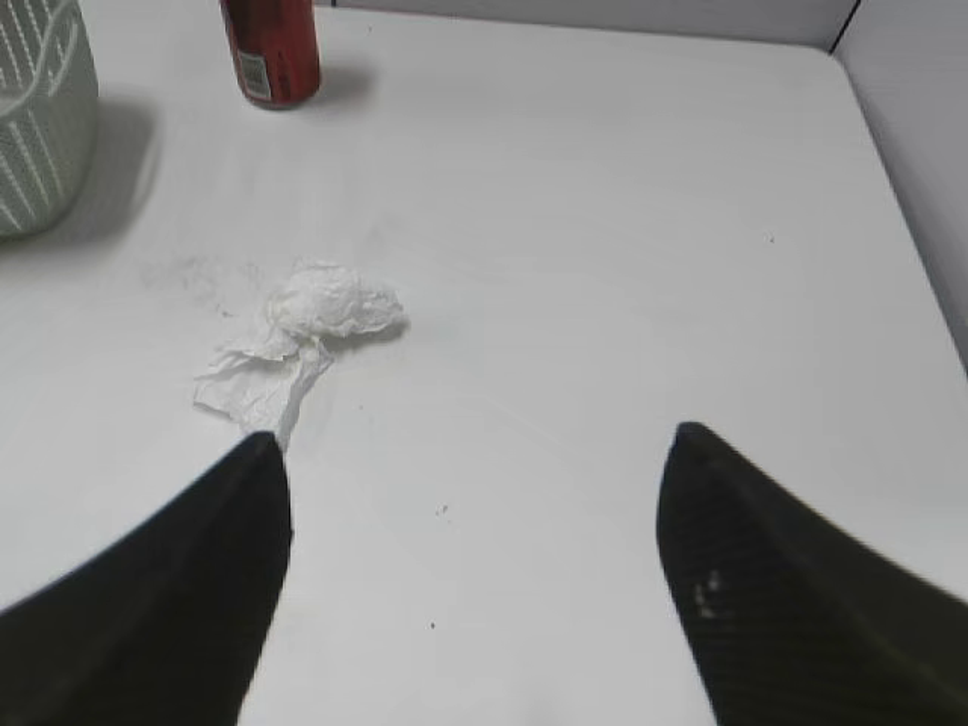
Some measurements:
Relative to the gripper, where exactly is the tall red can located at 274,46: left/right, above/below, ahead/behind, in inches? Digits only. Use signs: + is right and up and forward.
(-4.5, 1.8, 14.9)
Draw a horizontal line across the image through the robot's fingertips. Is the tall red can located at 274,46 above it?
yes
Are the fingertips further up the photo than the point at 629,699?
yes
